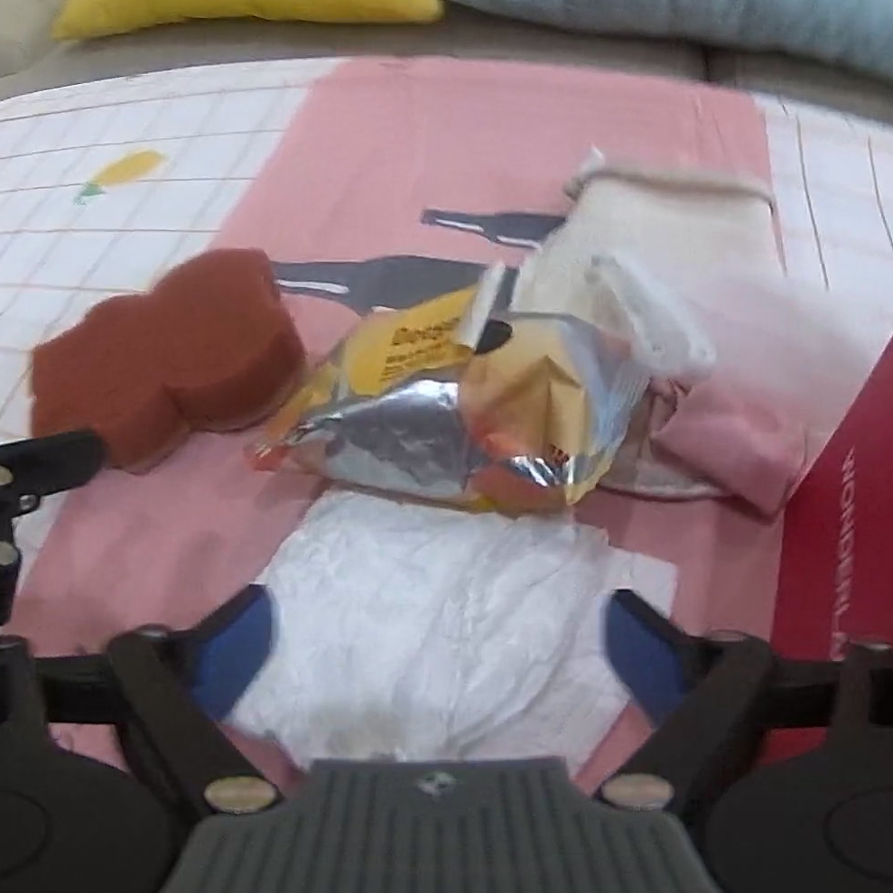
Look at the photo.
- Turning the photo upside down by spinning it 180 degrees, on which side would the sponge near 208,349 appear, right or left?
- right
- Would the sponge near 208,349 be cut away before the middle if you cropped the photo bit by bit from its right side?
- no
